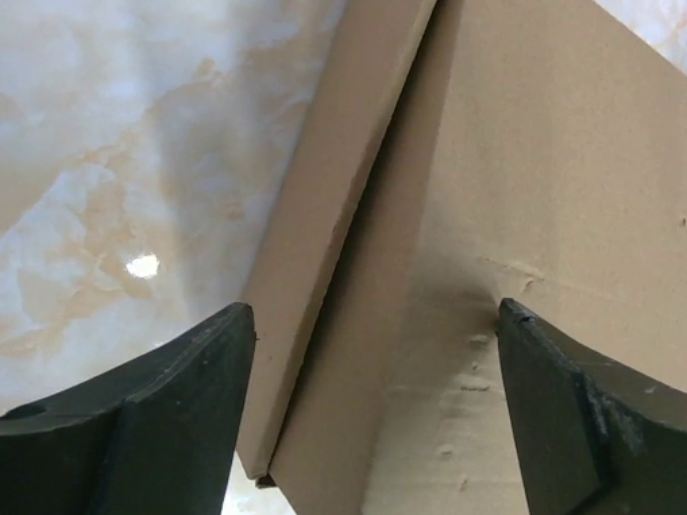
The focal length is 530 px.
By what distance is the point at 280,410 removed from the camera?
158mm

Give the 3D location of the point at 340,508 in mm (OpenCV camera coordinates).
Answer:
(-1, 62, 131)

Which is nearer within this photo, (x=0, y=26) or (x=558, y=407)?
(x=558, y=407)

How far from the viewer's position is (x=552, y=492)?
0.100 meters

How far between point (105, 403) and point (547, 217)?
0.420 ft

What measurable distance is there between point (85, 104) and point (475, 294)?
0.134 meters

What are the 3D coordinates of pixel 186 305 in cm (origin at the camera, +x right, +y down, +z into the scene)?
(-6.0, 1.8, 20.6)

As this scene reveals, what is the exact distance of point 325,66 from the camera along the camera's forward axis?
0.194 meters

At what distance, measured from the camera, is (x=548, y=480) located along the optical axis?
10.2 cm

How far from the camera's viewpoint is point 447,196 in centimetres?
13.7

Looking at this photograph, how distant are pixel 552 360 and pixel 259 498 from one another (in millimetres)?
197

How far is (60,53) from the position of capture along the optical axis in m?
0.162

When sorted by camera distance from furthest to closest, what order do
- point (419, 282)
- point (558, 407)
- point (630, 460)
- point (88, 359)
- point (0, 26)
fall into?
point (88, 359)
point (0, 26)
point (419, 282)
point (558, 407)
point (630, 460)

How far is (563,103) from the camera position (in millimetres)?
159

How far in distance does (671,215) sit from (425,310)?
0.121m

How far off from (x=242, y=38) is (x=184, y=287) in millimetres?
93

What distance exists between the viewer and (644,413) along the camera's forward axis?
7.0cm

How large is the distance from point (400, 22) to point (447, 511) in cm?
13.7

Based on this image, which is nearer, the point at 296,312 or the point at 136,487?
the point at 136,487

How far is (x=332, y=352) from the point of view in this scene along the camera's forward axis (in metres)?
0.148

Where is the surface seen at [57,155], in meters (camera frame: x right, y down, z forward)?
(-0.091, -0.033, 0.171)

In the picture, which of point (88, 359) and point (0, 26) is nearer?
point (0, 26)

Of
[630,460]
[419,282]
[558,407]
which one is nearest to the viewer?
[630,460]
